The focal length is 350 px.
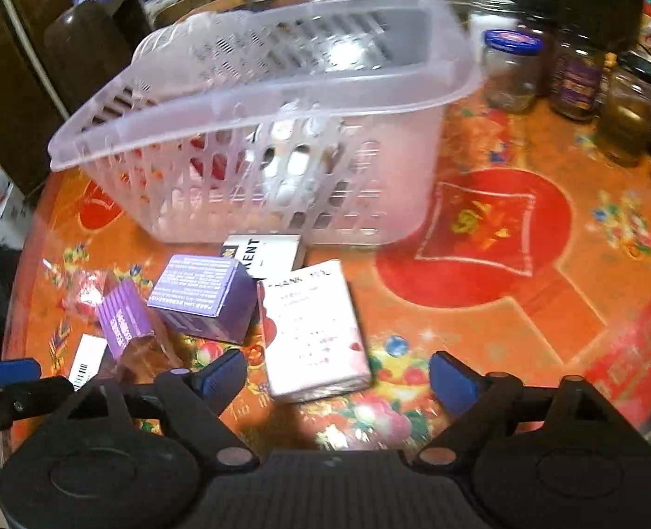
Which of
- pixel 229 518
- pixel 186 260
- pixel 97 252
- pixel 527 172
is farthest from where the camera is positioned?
pixel 97 252

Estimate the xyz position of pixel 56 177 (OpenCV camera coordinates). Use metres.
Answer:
(-0.489, -0.160, 0.472)

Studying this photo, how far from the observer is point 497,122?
11.83 inches

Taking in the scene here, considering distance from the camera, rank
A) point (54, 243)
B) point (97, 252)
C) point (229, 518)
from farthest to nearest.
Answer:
point (54, 243), point (97, 252), point (229, 518)

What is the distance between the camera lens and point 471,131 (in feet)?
0.97

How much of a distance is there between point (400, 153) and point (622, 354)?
18.6 centimetres

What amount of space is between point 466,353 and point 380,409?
59 mm

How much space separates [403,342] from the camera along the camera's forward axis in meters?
0.19

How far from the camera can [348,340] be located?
167mm

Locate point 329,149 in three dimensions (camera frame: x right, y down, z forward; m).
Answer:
(0.002, -0.056, 0.161)

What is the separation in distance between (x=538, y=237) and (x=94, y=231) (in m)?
0.43

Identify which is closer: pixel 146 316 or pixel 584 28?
pixel 146 316

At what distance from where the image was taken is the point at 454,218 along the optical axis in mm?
240

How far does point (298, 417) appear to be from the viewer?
0.593 ft

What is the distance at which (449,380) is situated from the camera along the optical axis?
0.11 metres

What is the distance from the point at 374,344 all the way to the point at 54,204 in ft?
1.68

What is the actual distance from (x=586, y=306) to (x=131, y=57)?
786 millimetres

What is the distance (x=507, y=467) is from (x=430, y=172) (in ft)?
0.54

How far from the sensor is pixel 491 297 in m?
0.20

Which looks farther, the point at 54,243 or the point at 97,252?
the point at 54,243

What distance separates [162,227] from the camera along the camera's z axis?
257 millimetres

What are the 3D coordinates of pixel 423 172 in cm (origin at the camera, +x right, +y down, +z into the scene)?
(5.3, -5.0, 17.8)
